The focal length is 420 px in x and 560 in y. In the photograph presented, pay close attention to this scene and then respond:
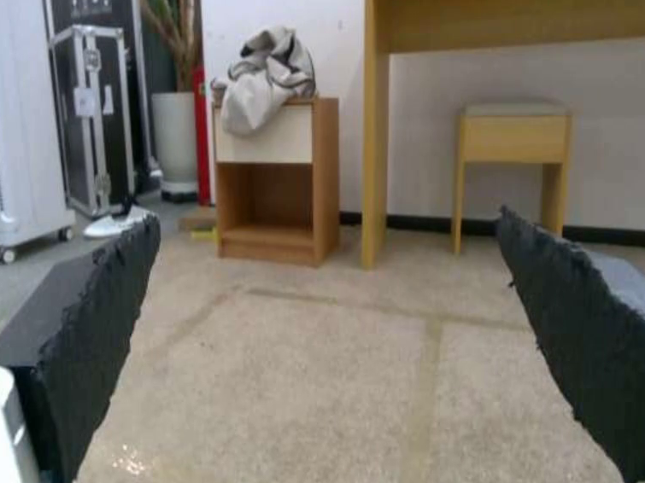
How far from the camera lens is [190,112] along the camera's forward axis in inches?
88.70

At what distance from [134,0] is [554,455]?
2.583 m

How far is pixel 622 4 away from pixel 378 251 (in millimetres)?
972

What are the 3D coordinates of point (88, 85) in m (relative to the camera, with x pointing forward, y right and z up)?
(1.959, -1.154, 0.577)

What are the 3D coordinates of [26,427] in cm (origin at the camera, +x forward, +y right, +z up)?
(6.8, -5.1, -2.4)

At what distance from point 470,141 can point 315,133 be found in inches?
20.77

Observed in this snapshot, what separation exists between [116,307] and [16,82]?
186.0 cm

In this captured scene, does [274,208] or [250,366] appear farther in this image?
[274,208]

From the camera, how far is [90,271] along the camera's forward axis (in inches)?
3.65

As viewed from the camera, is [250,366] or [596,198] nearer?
[250,366]

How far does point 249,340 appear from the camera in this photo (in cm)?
101.3

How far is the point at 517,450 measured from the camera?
2.275 feet

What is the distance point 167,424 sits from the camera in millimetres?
748

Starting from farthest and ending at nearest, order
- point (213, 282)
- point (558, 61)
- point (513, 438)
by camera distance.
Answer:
point (558, 61), point (213, 282), point (513, 438)

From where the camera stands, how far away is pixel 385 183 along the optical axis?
170.7 centimetres

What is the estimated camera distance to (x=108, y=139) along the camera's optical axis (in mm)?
2045

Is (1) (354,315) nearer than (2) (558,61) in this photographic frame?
Yes

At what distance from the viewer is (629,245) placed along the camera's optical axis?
1541mm

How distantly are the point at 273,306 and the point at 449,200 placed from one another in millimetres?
901

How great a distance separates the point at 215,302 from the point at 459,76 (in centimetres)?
114.4

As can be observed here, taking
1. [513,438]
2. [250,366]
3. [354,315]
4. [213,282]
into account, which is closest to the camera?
[513,438]

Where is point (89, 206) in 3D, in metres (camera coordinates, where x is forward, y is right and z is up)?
(2.001, -1.169, 0.134)

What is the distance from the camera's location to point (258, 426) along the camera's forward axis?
0.745 metres
